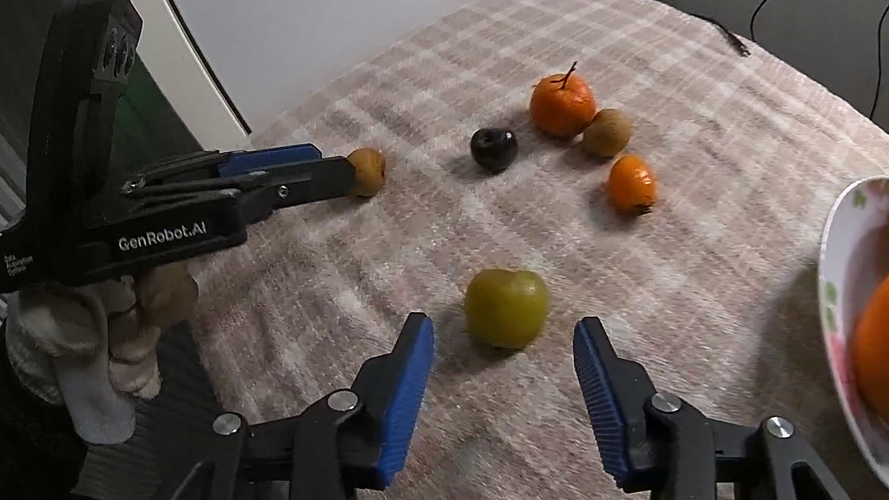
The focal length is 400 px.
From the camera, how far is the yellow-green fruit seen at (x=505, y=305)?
5.8 in.

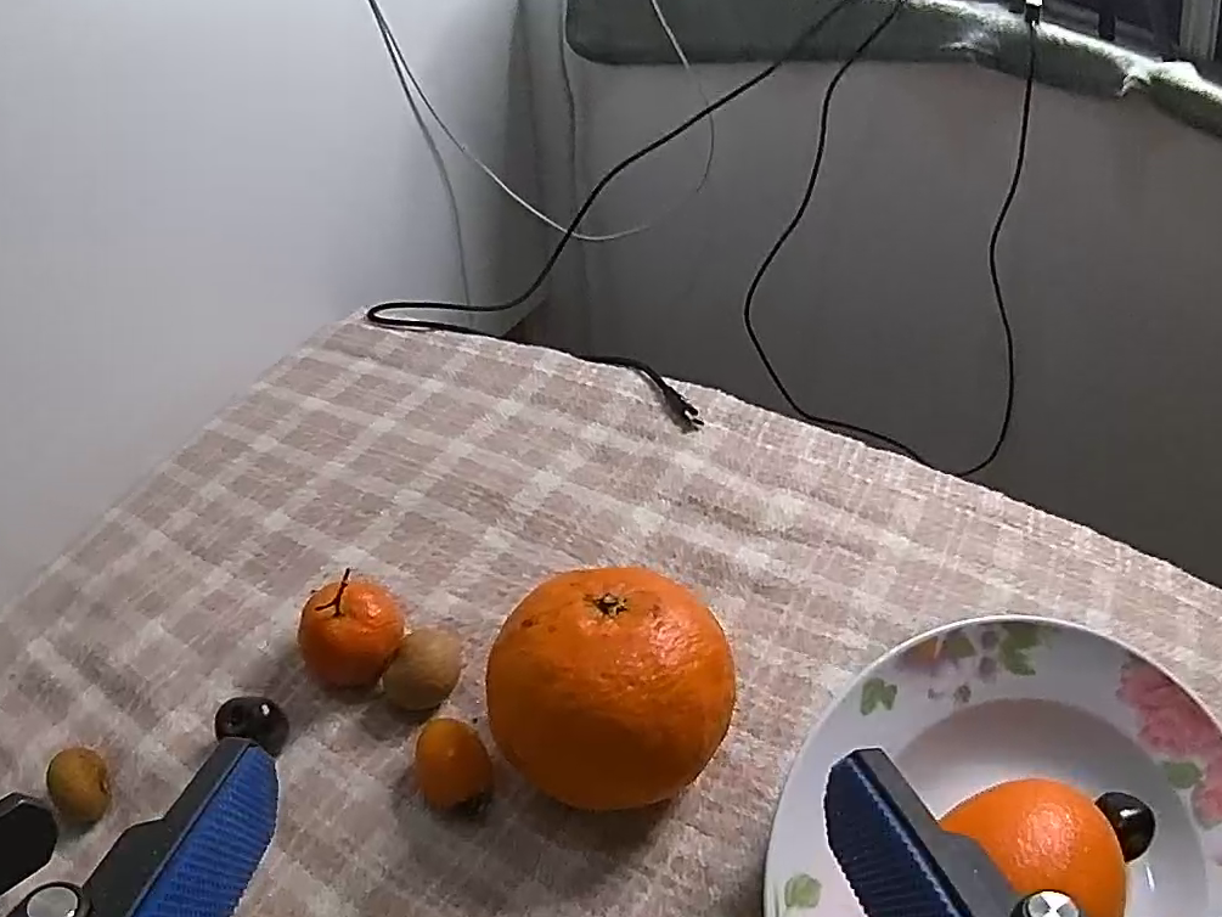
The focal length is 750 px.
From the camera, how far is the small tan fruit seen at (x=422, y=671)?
9.7 in.

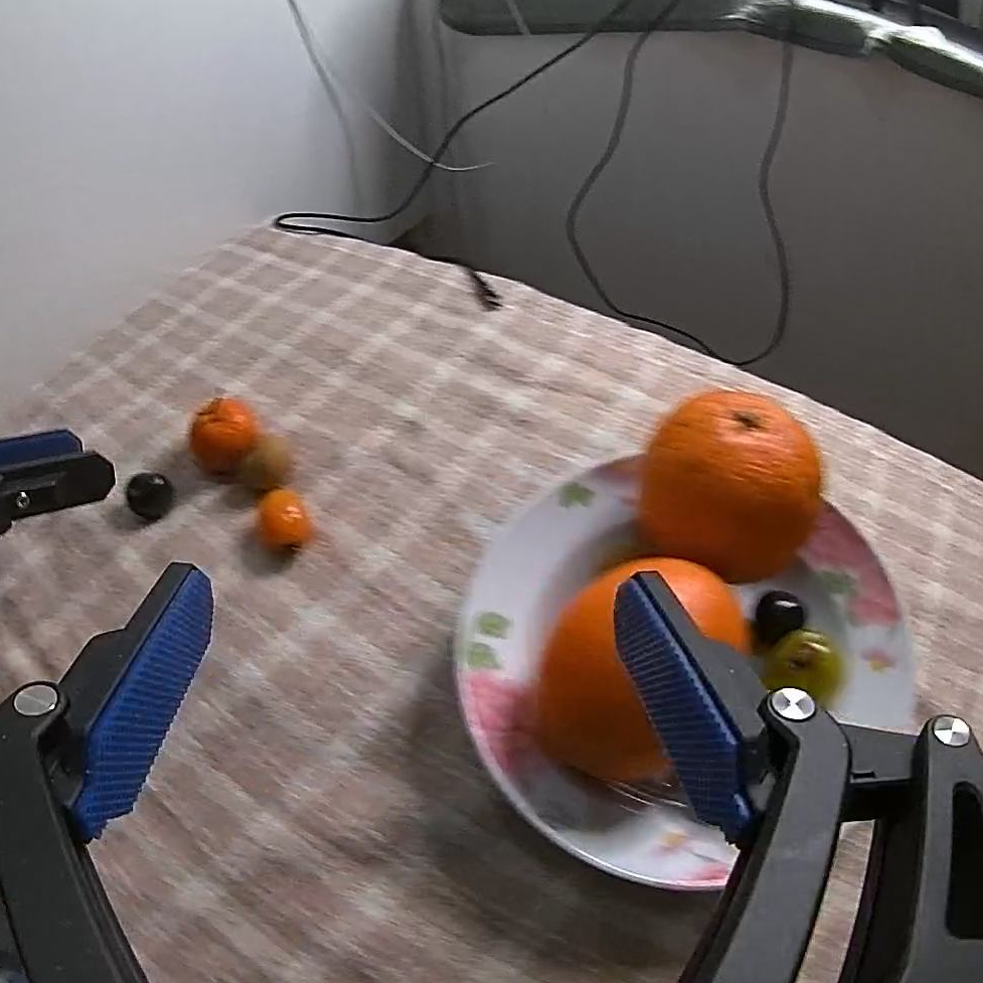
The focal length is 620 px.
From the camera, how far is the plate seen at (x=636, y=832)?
6.0 in.

